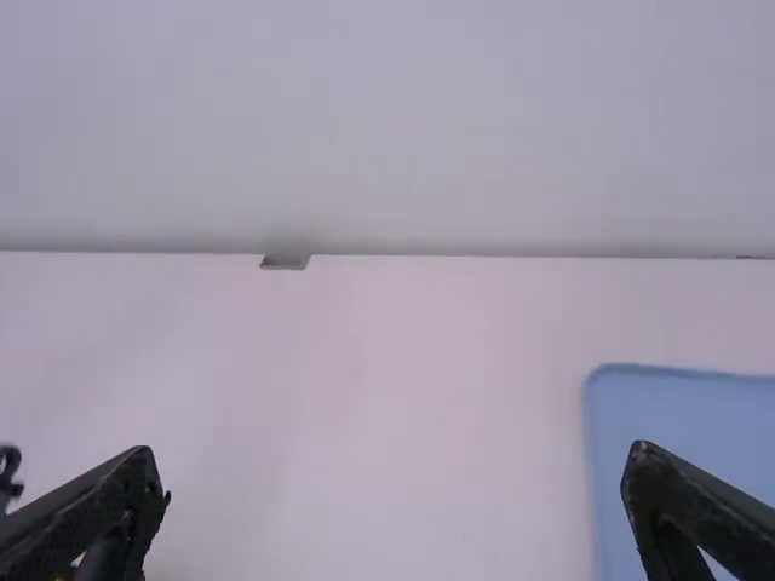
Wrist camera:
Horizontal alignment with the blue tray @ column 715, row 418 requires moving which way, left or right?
Right

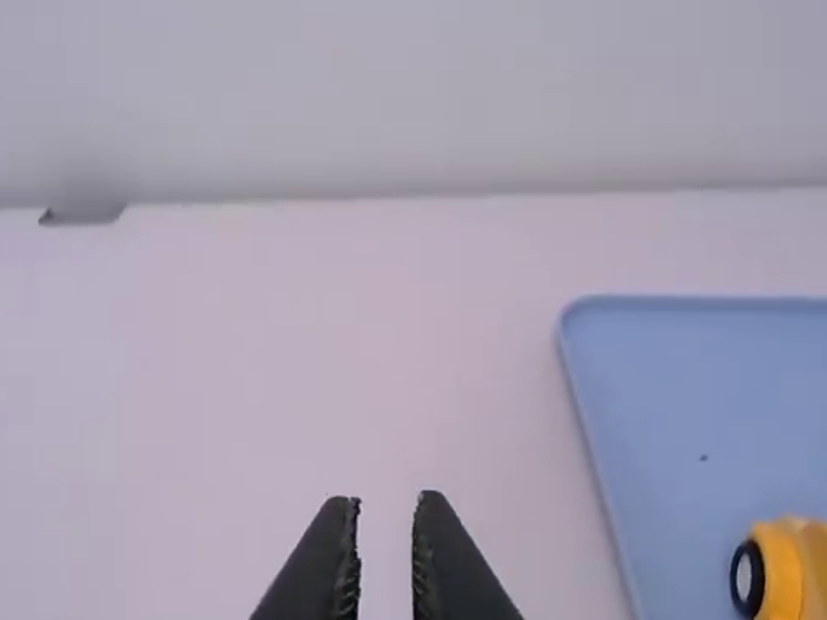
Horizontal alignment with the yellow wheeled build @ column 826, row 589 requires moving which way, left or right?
Right

